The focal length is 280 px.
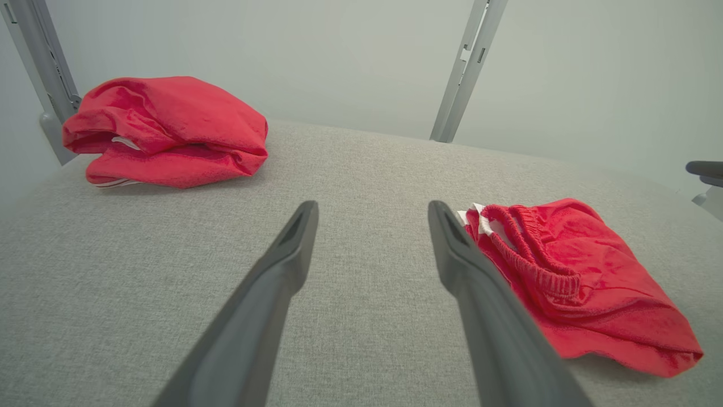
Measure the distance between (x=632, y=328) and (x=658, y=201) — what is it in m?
0.41

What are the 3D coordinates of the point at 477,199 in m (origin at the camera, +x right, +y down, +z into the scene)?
(0.148, -0.005, 0.355)

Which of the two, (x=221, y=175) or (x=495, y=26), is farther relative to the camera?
(x=495, y=26)

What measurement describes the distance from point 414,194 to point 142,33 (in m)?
0.74

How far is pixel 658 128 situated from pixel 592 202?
0.72 m

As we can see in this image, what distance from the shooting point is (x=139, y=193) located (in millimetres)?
275

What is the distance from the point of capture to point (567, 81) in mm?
716

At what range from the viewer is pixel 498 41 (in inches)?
25.95

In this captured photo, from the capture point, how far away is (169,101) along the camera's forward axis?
0.27 meters

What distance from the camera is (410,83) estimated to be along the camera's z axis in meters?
0.71

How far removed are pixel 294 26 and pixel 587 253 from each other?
688mm

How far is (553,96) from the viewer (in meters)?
0.74

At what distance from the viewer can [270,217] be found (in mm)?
276

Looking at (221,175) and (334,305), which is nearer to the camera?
(334,305)

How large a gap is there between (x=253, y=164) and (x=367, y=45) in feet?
1.68

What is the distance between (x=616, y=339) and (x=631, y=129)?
2.997 feet

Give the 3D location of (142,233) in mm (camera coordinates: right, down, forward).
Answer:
(-194, 26, 240)

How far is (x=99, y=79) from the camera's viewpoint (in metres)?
0.66

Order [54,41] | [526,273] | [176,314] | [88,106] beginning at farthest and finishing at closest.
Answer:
[54,41]
[88,106]
[526,273]
[176,314]

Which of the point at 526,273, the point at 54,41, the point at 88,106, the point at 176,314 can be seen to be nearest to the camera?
the point at 176,314

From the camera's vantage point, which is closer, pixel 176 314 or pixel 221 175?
pixel 176 314

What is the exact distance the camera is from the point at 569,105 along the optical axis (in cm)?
75.6

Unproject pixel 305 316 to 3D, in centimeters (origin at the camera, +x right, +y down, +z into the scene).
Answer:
(-4.2, 8.5, 21.1)
